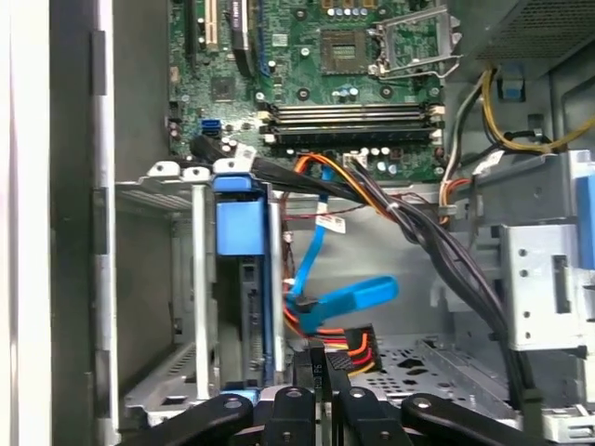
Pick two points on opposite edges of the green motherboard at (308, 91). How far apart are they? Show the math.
True size: about 24.2 cm
Endpoints: (170, 91), (440, 91)
Apparent size = 440 - 170 = 270 px
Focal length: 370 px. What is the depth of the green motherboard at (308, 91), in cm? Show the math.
Depth = focal length * true size / apparent size = 370 * 24.2 / 270 = 33.2 cm
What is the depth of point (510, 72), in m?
0.327
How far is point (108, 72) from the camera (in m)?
0.176
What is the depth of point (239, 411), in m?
0.104
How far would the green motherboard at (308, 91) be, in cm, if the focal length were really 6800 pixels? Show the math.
Depth = focal length * true size / apparent size = 6800 * 24.2 / 270 = 609.5 cm
